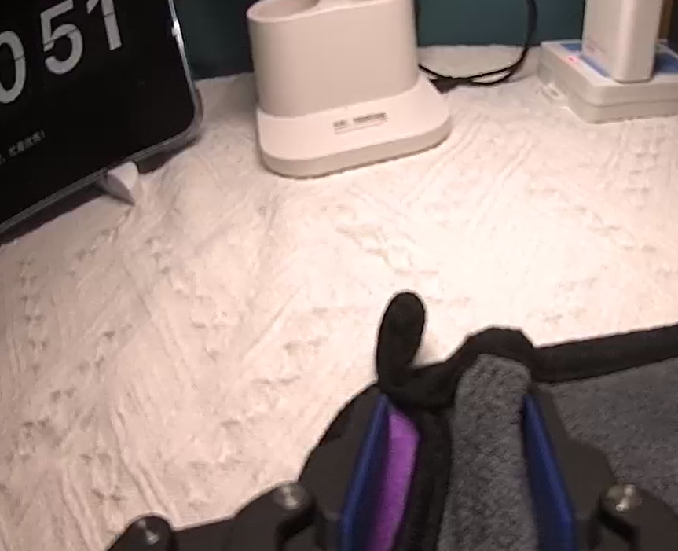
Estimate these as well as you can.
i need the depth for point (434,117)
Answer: 0.241 meters.
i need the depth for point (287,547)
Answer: 0.072 meters.
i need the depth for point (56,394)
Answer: 0.169 meters.
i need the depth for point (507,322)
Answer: 0.156 meters.
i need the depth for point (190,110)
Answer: 0.259 meters.
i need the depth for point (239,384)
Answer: 0.159 meters.
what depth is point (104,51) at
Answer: 0.236 meters.
